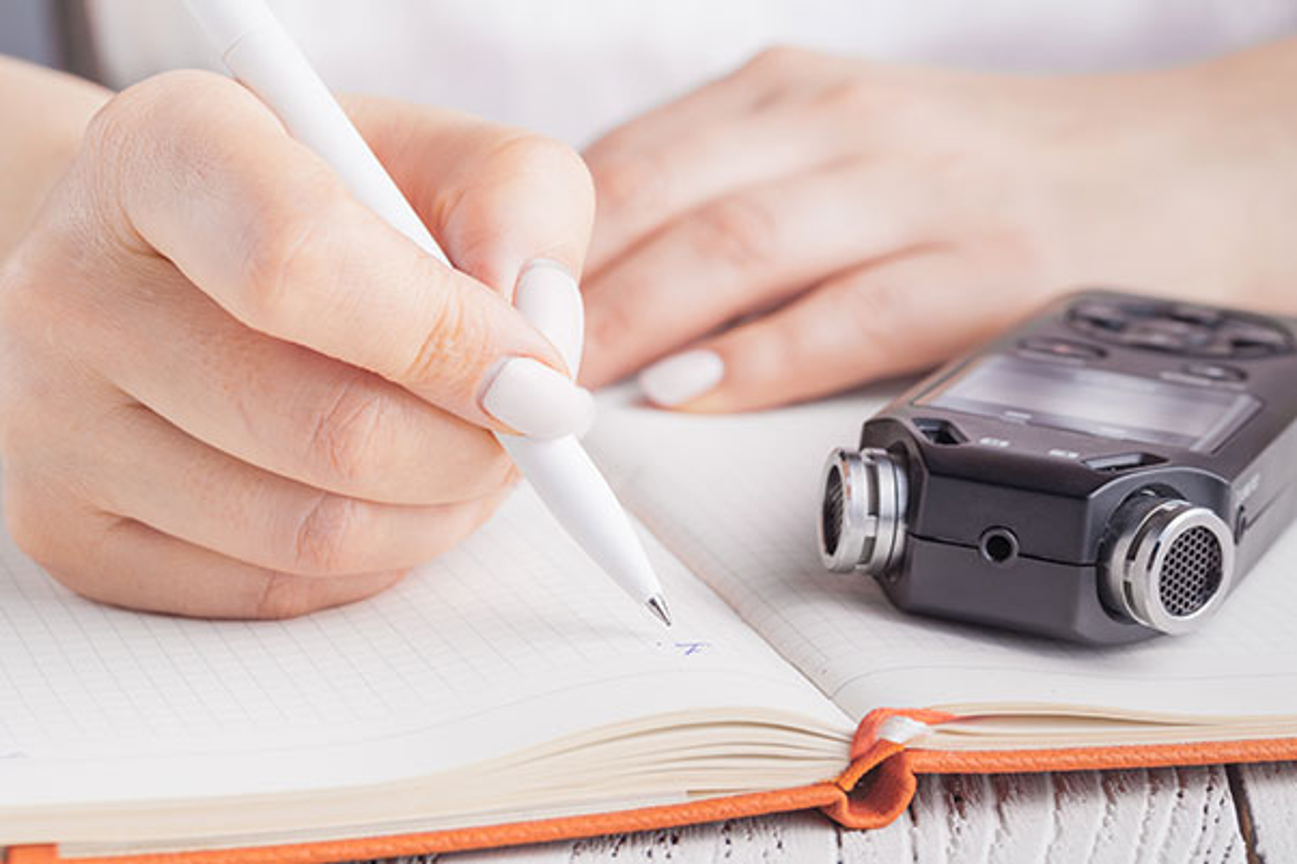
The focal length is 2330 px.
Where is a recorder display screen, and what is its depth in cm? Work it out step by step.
Position in the image: (1095, 403)
Edge pixels: (923, 399), (1246, 416)
Size in the image = √((1246 - 923)² + (416 - 399)²) = 323 px
Real size ≈ 4.4 cm
Distance = focal length · real size / size in the image = 2330 · 4.4 / 323 = 31.7 cm
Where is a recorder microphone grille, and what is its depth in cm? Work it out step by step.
Position in the image: (1166, 563)
Edge pixels: (1160, 496), (1170, 632)
Size in the image = √((1170 - 1160)² + (632 - 496)²) = 136 px
Real size ≈ 1.6 cm
Distance = focal length · real size / size in the image = 2330 · 1.6 / 136 = 27.4 cm
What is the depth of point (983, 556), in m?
0.286
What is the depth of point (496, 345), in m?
0.269
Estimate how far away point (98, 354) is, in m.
0.283
